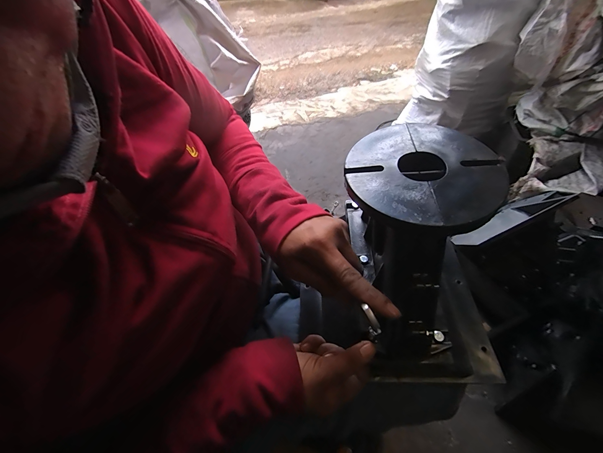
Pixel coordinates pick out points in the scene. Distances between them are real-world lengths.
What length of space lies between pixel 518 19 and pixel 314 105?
3.553ft

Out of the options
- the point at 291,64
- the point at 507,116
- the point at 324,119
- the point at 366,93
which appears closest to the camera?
the point at 507,116

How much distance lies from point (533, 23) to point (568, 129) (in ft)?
1.335

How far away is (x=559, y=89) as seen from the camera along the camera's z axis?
0.930m

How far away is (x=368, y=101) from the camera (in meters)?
1.779

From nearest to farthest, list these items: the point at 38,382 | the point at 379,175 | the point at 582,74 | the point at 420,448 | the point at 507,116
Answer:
the point at 38,382
the point at 379,175
the point at 420,448
the point at 582,74
the point at 507,116

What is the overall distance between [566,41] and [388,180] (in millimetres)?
1168

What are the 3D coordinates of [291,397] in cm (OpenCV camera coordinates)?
(-0.9, 15.4, 24.0)

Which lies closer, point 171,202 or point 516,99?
point 171,202

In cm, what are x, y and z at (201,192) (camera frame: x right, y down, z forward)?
(-9.3, -3.2, 24.3)

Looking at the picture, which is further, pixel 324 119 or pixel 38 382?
pixel 324 119

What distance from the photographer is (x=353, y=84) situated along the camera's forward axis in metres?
2.183

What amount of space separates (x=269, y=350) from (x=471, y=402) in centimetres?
73.1

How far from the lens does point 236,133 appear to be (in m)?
0.371

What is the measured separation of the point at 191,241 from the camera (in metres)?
0.224

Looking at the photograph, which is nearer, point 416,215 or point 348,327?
point 416,215

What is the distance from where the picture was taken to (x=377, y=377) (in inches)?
12.28

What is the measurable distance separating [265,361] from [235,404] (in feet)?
0.137

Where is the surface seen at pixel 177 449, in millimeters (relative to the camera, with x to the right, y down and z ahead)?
(-103, 186, 220)

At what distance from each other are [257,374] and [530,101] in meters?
1.384

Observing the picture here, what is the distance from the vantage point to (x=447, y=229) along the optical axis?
0.176 meters

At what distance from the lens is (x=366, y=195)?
199mm

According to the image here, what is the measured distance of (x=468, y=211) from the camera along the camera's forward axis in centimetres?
18.0
